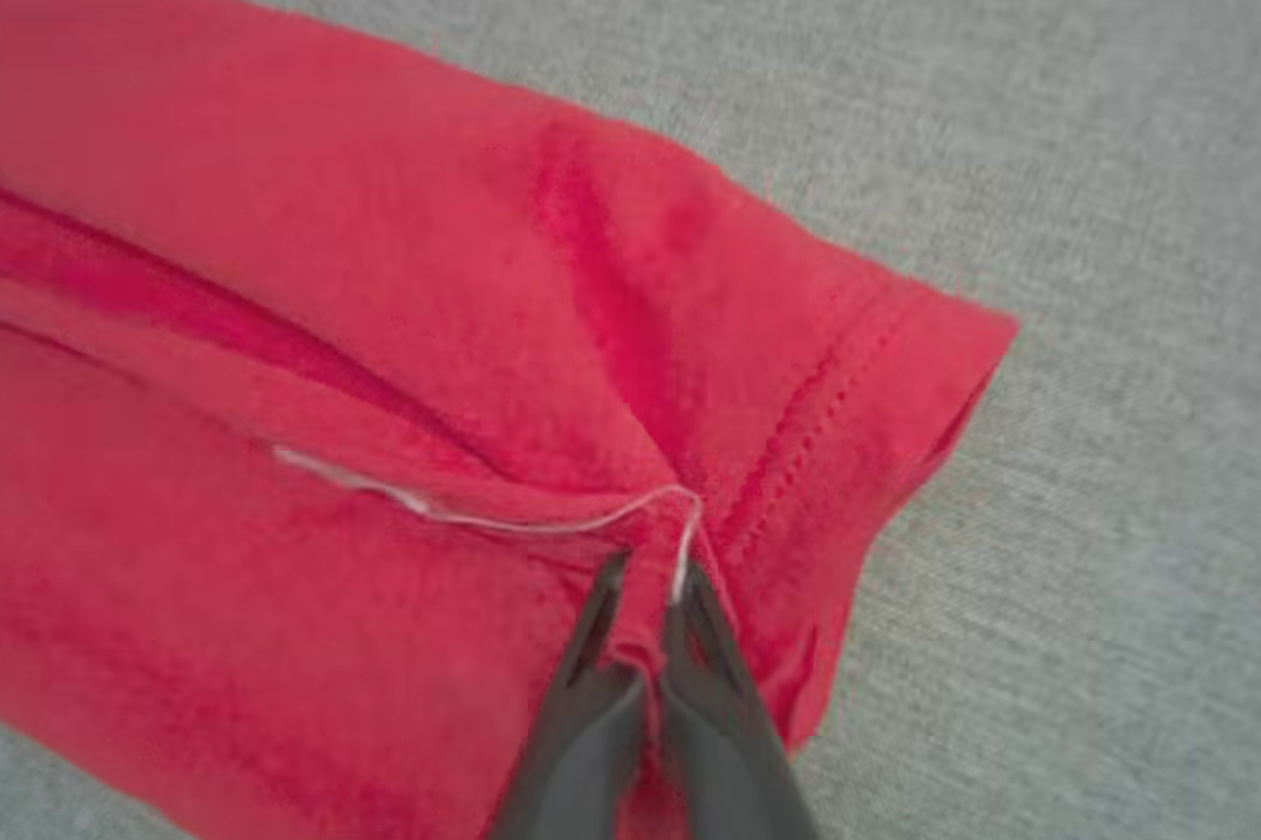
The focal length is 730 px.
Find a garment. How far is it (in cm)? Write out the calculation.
Location: (192, 467)
Opposite edges: (44, 742), (404, 48)
Size in the image = √((404 − 44)² + (742 − 48)²) = 782 px
Actual size ≈ 13.9 cm
Distance from the camera = focal length × actual size ÷ size in the image = 730 × 13.9 ÷ 782 = 13.0 cm
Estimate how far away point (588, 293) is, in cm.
11.6
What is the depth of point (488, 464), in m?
0.118
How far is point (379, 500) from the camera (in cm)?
12.3
